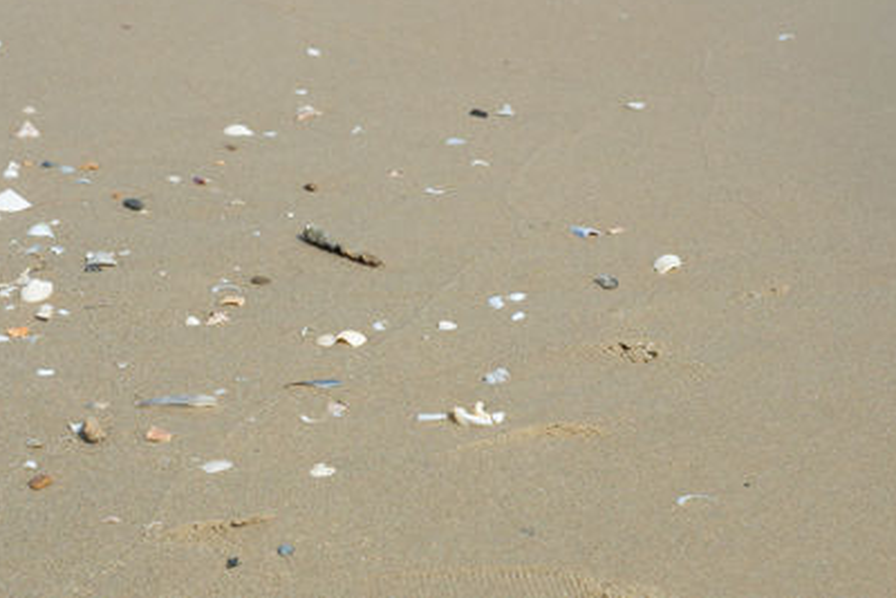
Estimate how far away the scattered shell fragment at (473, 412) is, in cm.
285.7
